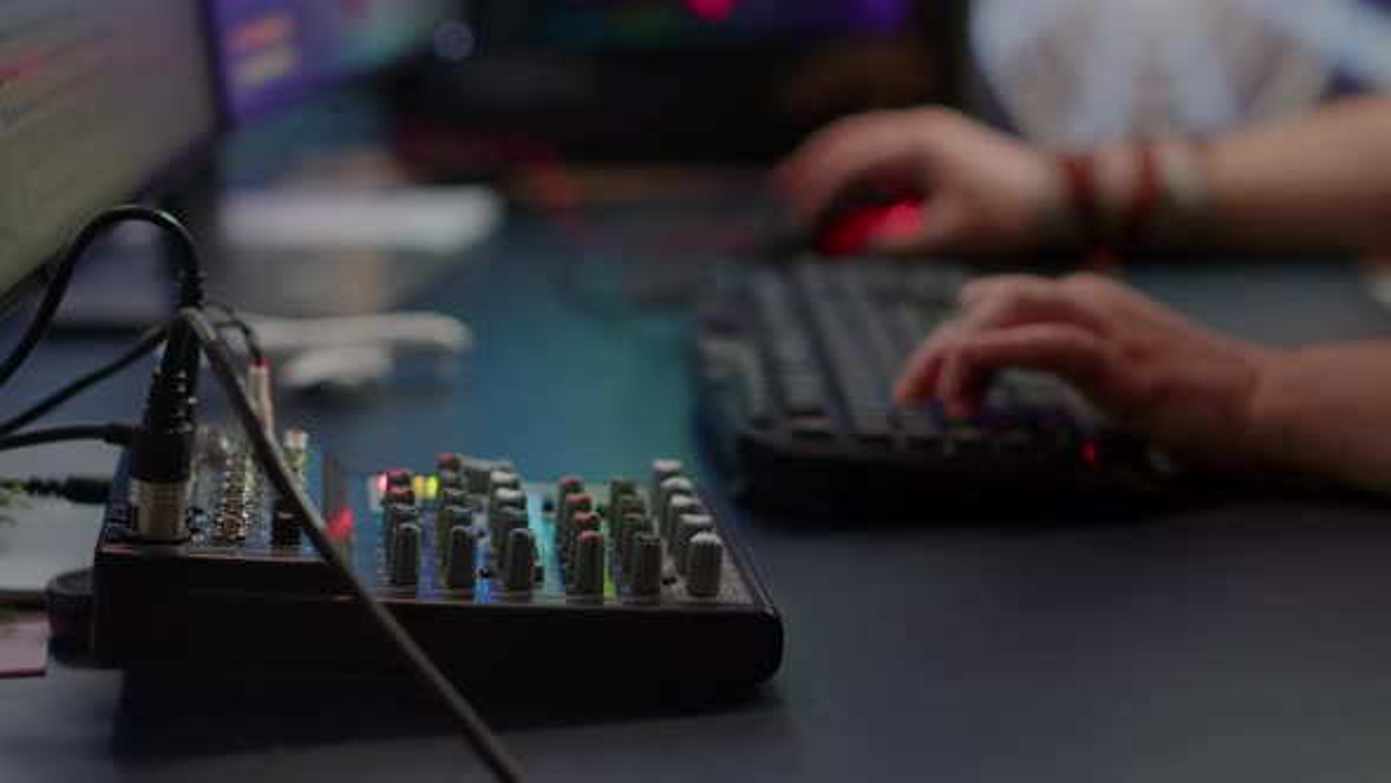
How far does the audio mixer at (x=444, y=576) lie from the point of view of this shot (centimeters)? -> Close to 82.2 centimeters.
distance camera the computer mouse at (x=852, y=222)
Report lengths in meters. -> Somewhere near 1.372 meters.
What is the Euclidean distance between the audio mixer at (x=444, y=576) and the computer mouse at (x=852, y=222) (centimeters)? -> The distance is about 59.3 centimeters.
